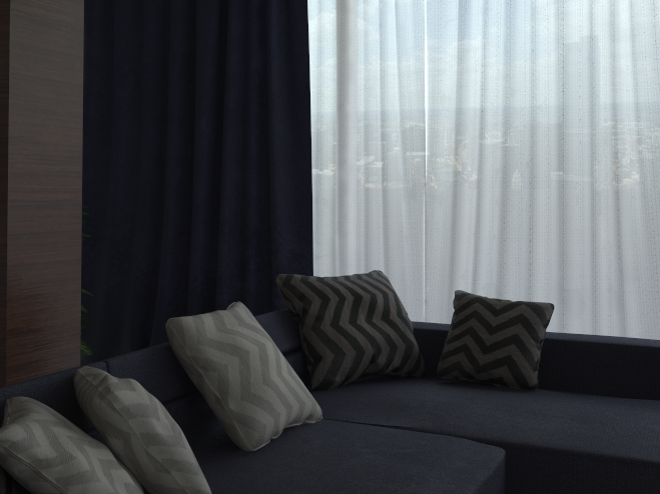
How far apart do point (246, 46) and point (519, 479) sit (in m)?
2.81

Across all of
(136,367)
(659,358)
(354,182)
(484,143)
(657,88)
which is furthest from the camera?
(354,182)

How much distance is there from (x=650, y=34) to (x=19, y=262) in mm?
2923

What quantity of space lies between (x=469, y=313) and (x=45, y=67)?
2.01m

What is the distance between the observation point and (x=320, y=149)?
15.3 ft

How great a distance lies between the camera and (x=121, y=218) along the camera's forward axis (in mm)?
5108

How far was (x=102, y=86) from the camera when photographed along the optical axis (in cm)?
514

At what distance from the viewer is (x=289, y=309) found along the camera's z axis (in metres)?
3.60

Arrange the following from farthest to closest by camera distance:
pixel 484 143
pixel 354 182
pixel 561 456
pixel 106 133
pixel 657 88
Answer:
pixel 106 133 → pixel 354 182 → pixel 484 143 → pixel 657 88 → pixel 561 456

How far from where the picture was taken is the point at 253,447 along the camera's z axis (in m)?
2.60

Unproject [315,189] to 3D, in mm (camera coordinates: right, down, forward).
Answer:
(-76, -307, 4700)

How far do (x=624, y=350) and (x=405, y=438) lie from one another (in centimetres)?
116

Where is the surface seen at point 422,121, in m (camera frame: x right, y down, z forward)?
(0.46, -0.63, 4.46)

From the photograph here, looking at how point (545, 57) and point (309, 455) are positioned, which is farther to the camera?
point (545, 57)

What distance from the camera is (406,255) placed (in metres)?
4.56

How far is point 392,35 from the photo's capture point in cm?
452

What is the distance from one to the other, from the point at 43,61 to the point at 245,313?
1.42m

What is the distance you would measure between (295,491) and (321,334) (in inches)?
47.4

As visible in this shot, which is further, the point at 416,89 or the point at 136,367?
the point at 416,89

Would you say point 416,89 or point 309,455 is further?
point 416,89

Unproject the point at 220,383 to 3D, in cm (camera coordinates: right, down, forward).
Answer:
(-32, 40, 264)

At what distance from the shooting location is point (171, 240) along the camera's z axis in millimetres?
4951

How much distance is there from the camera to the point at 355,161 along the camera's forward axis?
4644 millimetres
